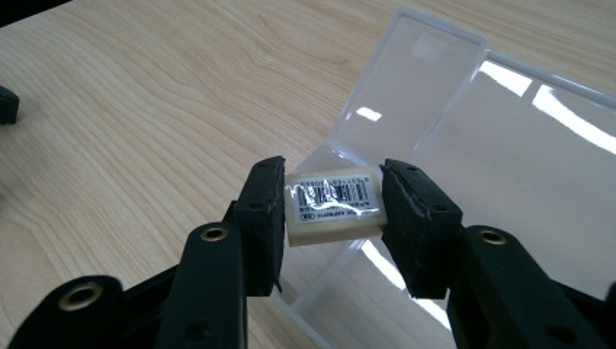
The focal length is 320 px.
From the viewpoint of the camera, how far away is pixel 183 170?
18.0 centimetres

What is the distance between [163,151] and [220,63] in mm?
86

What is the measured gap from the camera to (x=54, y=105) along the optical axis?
0.212m

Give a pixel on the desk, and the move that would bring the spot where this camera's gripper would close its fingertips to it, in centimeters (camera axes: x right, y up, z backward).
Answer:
[146, 109], offset (-11.6, 4.9, -9.6)

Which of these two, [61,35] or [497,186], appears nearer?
[497,186]

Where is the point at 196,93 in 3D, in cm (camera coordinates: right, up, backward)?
(-7.6, 5.5, -21.6)

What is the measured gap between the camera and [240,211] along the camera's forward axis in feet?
0.239

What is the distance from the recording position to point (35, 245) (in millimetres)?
156

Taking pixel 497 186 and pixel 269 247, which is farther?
pixel 497 186

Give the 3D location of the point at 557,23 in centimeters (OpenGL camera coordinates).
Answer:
(20.5, 12.3, -25.8)

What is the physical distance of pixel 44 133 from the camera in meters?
0.198

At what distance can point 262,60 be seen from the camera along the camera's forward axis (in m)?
0.236

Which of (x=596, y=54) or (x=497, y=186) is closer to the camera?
(x=497, y=186)

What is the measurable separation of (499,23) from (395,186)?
252 mm

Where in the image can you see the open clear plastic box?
(509, 181)

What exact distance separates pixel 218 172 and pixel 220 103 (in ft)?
0.184

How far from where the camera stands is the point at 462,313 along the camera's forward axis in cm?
6.8

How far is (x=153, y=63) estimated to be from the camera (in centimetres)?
23.6

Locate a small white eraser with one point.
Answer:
(334, 204)

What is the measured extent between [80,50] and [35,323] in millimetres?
270
